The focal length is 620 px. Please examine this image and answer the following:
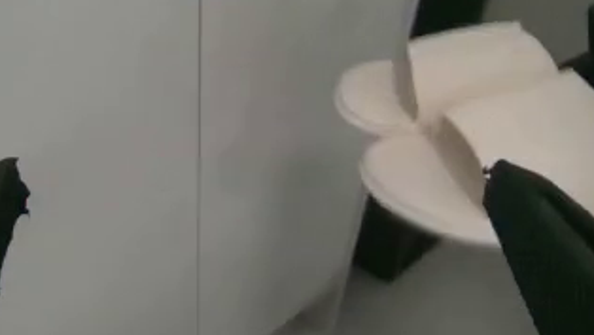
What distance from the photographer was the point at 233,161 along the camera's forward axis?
541mm

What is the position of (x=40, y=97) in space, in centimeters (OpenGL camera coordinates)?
(-14.6, 4.0, -33.6)

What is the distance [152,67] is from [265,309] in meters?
0.436

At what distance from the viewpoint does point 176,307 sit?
0.596 meters

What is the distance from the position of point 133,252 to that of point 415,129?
0.256 meters

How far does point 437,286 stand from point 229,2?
0.787 meters

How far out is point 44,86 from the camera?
33.4 centimetres

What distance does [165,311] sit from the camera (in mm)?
584

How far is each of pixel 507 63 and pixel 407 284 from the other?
0.761 metres

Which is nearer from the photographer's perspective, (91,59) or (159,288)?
(91,59)

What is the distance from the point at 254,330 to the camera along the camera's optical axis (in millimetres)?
770

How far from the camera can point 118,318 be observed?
0.523 metres

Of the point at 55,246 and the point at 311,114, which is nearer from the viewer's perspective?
the point at 55,246

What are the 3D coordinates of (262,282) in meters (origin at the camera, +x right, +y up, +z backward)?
(-0.042, -0.135, -0.713)

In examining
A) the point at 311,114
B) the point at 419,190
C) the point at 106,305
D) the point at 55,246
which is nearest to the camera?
the point at 419,190

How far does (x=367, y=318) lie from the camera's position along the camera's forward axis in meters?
1.016

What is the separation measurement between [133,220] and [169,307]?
14.9 cm

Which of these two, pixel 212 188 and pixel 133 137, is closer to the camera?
pixel 133 137

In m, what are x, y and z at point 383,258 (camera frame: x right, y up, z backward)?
(0.143, -0.156, -1.076)

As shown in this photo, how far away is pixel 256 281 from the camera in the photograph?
69.7cm

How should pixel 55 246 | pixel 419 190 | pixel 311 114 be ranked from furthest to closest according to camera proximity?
pixel 311 114
pixel 55 246
pixel 419 190

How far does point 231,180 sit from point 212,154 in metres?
0.051

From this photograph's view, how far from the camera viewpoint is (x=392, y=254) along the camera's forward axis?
3.479 ft
